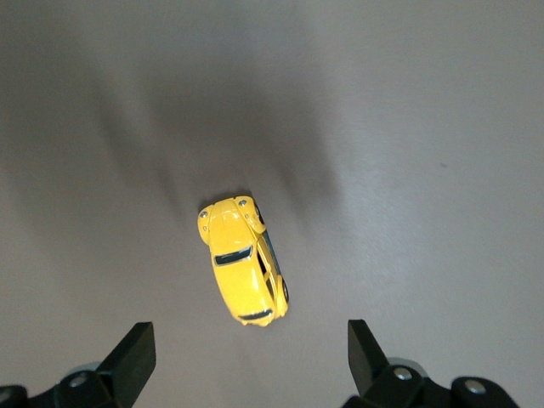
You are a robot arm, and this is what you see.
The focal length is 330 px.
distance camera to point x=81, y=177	258 mm.
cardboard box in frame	No.
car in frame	Yes.
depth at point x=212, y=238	227 mm.
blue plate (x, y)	Not in view.
